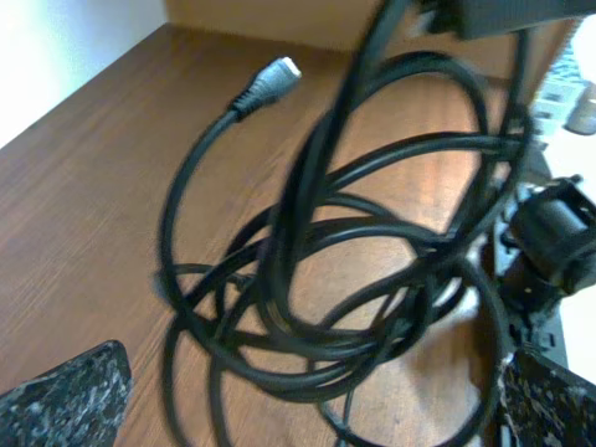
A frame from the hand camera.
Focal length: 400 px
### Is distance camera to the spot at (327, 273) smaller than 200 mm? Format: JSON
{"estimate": false}

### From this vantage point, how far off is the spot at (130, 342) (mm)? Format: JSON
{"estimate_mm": 424}

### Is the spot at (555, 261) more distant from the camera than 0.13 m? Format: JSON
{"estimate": true}

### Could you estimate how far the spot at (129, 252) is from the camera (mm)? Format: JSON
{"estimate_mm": 497}

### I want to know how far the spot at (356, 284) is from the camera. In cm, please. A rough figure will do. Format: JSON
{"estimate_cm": 47}

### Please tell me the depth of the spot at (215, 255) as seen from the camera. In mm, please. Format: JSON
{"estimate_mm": 494}

